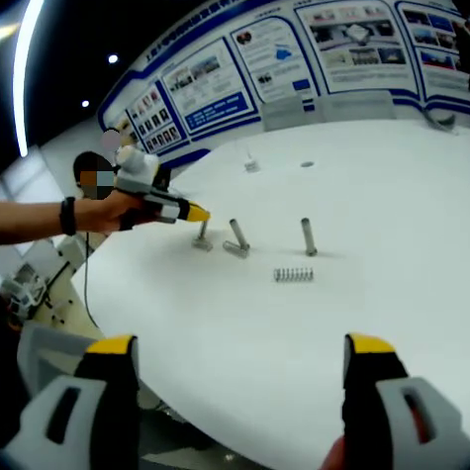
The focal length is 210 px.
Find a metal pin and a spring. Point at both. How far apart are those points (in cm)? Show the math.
Metal pin: pixel (312, 251), depth ~ 28.0 cm
Spring: pixel (290, 274), depth ~ 26.6 cm
Gap across the image ~ 4.5 cm
Depth gap = 28.0 - 26.6 = 1.4 cm
Straight-line distance = sqrt(gap across the image**2 + depth gap**2) = sqrt(4.5**2 + 1.4**2) = 4.7 cm
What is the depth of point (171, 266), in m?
0.389
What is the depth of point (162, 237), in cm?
50.3
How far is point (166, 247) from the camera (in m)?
0.454
